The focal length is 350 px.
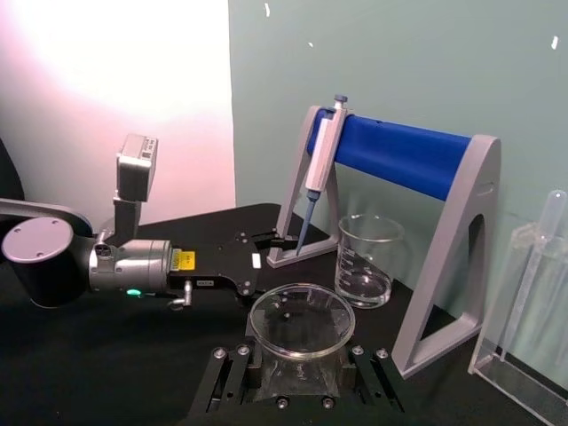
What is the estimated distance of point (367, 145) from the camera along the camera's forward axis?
461mm

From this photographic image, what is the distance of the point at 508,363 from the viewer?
1.360 feet

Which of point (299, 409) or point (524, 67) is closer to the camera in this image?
point (299, 409)

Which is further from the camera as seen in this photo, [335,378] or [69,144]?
[69,144]

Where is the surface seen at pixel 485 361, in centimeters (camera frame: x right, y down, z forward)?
(24.4, 17.8, 41.4)

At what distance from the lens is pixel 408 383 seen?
1.289ft

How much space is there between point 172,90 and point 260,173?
0.335 metres

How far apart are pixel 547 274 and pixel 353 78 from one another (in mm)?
405

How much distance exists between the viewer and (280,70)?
79.0 centimetres

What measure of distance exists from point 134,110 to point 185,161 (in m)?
0.202

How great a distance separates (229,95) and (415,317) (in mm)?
866

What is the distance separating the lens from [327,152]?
0.497 meters

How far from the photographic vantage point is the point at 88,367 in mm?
404

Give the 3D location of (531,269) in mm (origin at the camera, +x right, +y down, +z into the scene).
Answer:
(253, 57, 351)

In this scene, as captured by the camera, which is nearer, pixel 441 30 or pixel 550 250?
pixel 550 250

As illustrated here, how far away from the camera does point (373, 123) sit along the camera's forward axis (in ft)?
1.496

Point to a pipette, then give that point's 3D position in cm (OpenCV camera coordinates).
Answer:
(319, 163), at (5.5, -7.1, 50.0)

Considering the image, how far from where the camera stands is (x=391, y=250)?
0.485 meters
